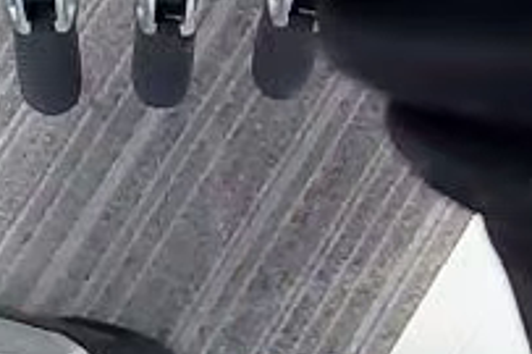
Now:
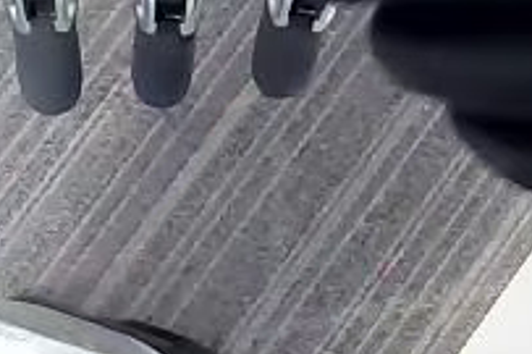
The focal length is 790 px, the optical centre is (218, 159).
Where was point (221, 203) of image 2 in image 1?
[157, 191]
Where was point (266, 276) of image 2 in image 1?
[207, 262]
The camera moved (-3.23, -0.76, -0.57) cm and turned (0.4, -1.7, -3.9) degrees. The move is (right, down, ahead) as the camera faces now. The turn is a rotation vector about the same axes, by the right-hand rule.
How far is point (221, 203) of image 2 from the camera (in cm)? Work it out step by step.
In image 1: (157, 191)
Lens distortion: small
Corrected for the turn = (157, 191) rotated by (-0.4, 1.7, 3.9) degrees = (178, 193)
Parallax in x = 178 − 221 = -43 px
Pixels from centre = 178 − 218 = -40 px
Depth = (focal length × move right − pixels from centre × move ahead) ÷ parallax = (790 × (-3.23) − (-40) × (-0.57)) ÷ (-43) = (-2551.7 − 22.8) ÷ (-43) = -2574.5 ÷ (-43) = 59.9 cm
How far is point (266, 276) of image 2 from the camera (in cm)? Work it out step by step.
In image 1: (207, 262)
Lens distortion: small
Corrected for the turn = (207, 262) rotated by (-0.4, 1.7, 3.9) degrees = (223, 267)
Parallax in x = 223 − 266 = -43 px
Pixels from centre = 223 − 218 = 5 px
Depth = (focal length × move right − pixels from centre × move ahead) ÷ parallax = (790 × (-3.23) − 5 × (-0.57)) ÷ (-43) = (-2551.7 − (-2.85)) ÷ (-43) = -2548.85 ÷ (-43) = 59.3 cm
